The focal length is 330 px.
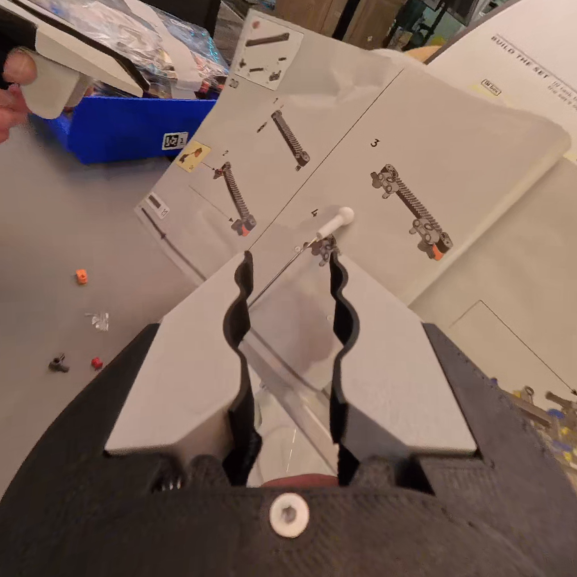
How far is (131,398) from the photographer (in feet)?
0.24

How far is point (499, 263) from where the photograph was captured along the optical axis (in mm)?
177

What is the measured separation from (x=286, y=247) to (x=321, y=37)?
16.4 cm

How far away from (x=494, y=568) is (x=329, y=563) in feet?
0.07

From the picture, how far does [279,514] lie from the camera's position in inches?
2.01

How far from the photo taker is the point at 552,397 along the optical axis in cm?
16.4

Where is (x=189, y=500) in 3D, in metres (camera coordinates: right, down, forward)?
(-0.015, 0.033, 0.051)

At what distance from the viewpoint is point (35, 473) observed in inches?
2.31

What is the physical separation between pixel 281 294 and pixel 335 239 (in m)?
0.04

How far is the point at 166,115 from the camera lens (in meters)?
0.46

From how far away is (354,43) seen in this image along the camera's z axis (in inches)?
124.46

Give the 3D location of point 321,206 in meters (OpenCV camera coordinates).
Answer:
(0.020, -0.049, 0.196)

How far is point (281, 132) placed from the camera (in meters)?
0.23

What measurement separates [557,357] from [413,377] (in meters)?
0.14

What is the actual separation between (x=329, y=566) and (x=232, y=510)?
0.051ft

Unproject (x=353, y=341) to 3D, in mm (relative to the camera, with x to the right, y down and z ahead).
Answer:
(18, 14, 89)

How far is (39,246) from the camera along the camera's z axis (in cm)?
36.3

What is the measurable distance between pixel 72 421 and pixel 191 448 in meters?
0.03
